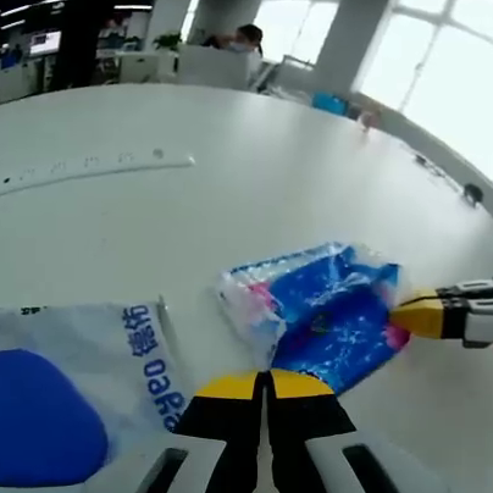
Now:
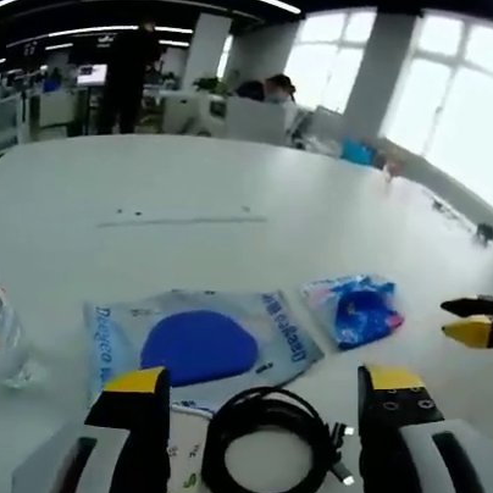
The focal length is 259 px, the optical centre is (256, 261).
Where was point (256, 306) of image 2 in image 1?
[112, 335]
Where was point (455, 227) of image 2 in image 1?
[442, 185]
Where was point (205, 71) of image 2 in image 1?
[168, 30]
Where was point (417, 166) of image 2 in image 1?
[395, 120]
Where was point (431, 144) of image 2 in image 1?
[409, 99]
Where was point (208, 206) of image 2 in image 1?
[102, 156]
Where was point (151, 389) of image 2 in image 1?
on the gripper
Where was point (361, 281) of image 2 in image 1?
[338, 256]
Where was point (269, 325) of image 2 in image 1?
[131, 380]
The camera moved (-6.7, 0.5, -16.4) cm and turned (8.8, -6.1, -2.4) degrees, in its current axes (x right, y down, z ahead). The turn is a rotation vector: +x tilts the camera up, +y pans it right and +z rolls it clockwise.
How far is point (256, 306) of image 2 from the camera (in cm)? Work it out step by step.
In image 1: (112, 335)
Lens distortion: too large to triangulate
Depth: about 28.3 cm
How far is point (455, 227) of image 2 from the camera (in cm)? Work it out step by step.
In image 1: (442, 185)
Lens distortion: too large to triangulate
Depth: about 93.0 cm
